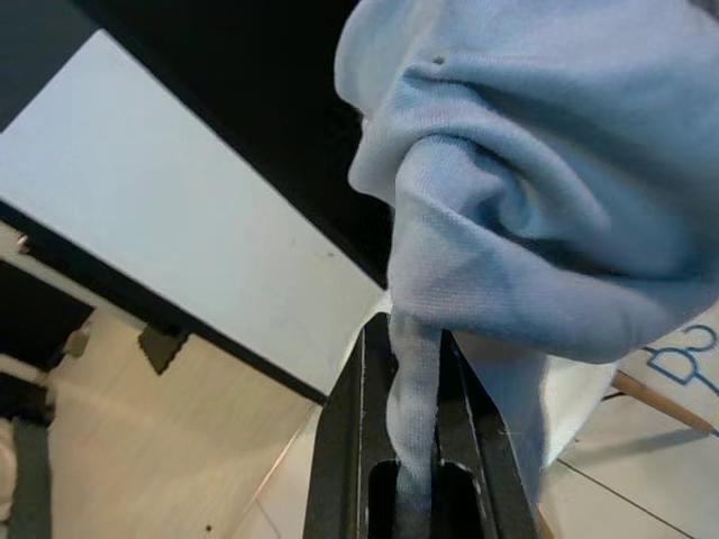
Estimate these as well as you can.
Prompt: Looking at this photo, what's the depth of pixel (170, 122) in centimeters? Spell it out.
Response: ninety centimetres

Prompt: Estimate how far from the lens pixel (661, 357) is. Answer in centimeters. Spell it out.
Response: eighty-six centimetres

Prompt: What is the true 3D distance from pixel (390, 90) to pixel (661, 357) in centimeters? Spell it out.
Response: ninety-seven centimetres

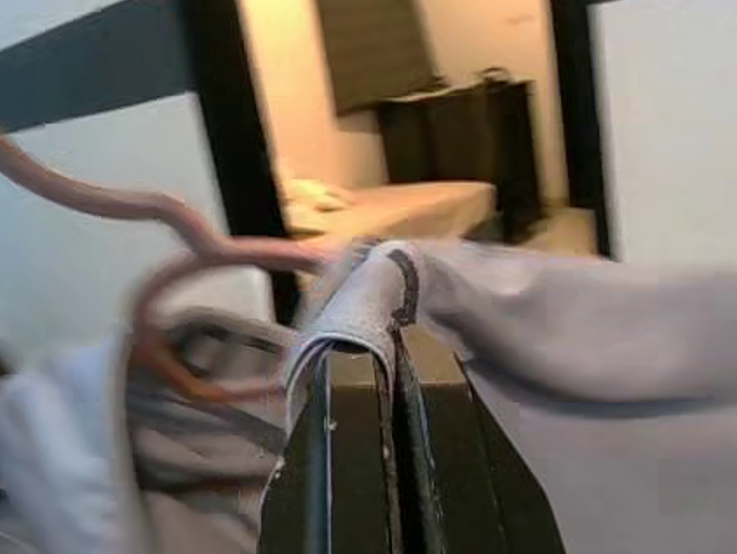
Prompt: Looking at this photo, what's the depth of pixel (452, 539) in centimeters? Spell it out.
Response: seven centimetres

Prompt: Estimate how far from the lens pixel (488, 448) is. Answer in centimeters. Spell it out.
Response: eight centimetres

Prompt: What is the true 3D distance from pixel (330, 342) to pixel (452, 539) in centimeters? Spell it out.
Response: three centimetres

